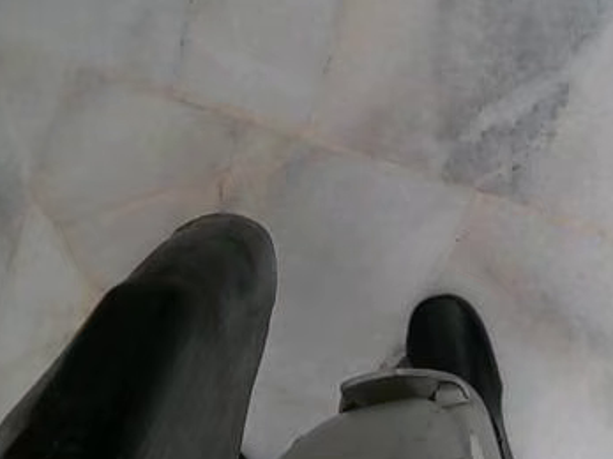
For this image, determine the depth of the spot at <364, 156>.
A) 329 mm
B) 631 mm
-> B
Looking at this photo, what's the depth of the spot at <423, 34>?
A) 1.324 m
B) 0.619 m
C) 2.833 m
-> B
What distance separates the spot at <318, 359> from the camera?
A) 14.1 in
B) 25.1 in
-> B
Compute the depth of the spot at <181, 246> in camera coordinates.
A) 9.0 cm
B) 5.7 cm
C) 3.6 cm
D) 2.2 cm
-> A
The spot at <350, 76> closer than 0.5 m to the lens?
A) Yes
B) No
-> B
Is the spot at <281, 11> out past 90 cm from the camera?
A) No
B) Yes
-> A
